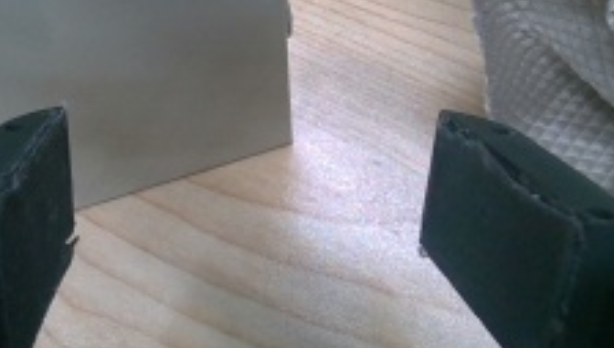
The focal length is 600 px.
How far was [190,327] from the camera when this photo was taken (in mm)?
133

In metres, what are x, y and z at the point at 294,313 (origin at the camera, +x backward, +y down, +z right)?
(-0.134, 0.030, -0.003)

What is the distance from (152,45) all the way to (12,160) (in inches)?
1.29

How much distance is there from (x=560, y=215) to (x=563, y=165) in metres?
0.014

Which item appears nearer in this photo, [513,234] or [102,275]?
[513,234]

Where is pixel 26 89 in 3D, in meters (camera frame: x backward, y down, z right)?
(-0.095, -0.014, -0.048)

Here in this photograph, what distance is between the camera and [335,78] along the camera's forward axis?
160 mm

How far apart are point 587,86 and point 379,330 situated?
0.077 metres

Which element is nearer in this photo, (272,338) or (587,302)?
(587,302)

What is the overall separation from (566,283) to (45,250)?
6.7 cm

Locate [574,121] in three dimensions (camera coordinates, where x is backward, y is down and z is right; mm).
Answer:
(-151, -13, 61)

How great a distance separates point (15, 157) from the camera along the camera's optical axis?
2.97 inches

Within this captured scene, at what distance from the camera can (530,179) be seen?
84 millimetres

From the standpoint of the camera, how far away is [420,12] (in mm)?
168

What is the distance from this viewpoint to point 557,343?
8.0cm

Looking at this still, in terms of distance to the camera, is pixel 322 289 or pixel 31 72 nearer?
pixel 31 72

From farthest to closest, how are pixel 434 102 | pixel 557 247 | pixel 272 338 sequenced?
pixel 434 102 > pixel 272 338 > pixel 557 247

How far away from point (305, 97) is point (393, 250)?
0.045 meters

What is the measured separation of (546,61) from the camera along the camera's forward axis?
151 mm

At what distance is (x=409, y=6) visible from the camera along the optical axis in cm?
16.9

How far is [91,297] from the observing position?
13.5 centimetres

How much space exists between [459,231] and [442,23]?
0.282 feet

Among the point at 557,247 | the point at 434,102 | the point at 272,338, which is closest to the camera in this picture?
the point at 557,247
